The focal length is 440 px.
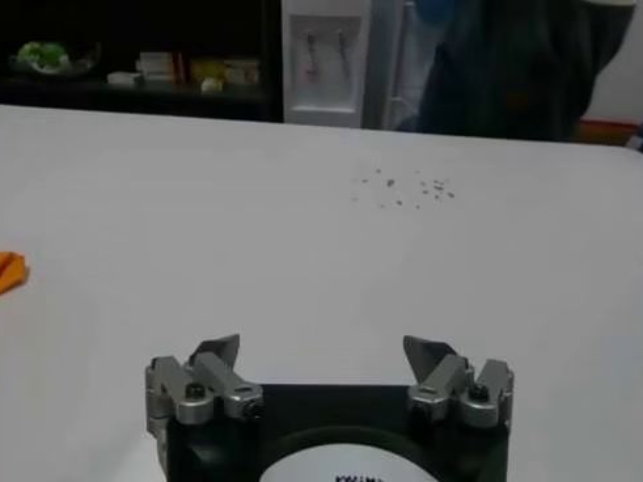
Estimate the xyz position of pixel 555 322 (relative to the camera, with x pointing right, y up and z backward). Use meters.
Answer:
(0.182, -0.064, -0.343)

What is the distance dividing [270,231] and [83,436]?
0.235 meters

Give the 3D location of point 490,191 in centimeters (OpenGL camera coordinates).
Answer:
(19.1, 5.5, -50.0)

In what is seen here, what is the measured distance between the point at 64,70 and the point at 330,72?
3.567ft

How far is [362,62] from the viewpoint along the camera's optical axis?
4.936ft

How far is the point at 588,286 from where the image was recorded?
378 millimetres

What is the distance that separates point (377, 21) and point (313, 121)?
0.487 metres

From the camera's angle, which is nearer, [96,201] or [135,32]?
[96,201]

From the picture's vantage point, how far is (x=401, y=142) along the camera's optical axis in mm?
602

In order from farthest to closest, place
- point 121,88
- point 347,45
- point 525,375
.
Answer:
point 121,88 → point 347,45 → point 525,375

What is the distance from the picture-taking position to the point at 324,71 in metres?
1.540

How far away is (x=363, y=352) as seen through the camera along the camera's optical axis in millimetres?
311

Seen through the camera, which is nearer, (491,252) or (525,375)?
(525,375)

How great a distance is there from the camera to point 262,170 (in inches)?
20.67

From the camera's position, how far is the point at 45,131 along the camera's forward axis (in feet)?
1.972

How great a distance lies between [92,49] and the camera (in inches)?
73.80

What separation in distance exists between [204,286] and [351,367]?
141mm

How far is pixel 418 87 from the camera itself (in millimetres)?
1856

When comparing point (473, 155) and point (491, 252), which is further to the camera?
point (473, 155)

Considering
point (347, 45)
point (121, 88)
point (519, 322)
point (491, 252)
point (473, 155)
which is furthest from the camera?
point (121, 88)

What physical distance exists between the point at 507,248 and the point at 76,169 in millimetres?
494

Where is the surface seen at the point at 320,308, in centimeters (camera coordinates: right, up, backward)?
(-0.2, -5.3, -34.4)

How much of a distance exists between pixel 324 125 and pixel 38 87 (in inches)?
46.99
